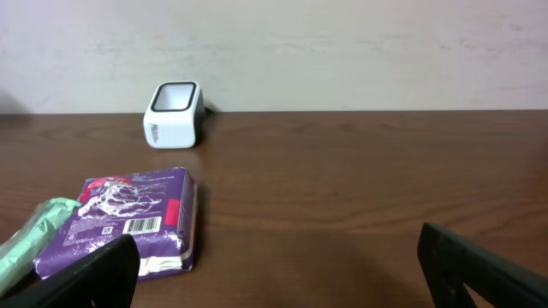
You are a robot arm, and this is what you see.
### Would turning the camera right swing it away from or toward the purple pack?
A) toward B) away from
B

### A gripper sweeps horizontally across the image from the left edge to the right edge. Which does it pass first, the purple pack or the teal packet seen at 26,245?
A) the purple pack B) the teal packet
B

### Is the gripper's left side, from the camera's view, the side facing the teal packet seen at 26,245?
A) no B) yes
B

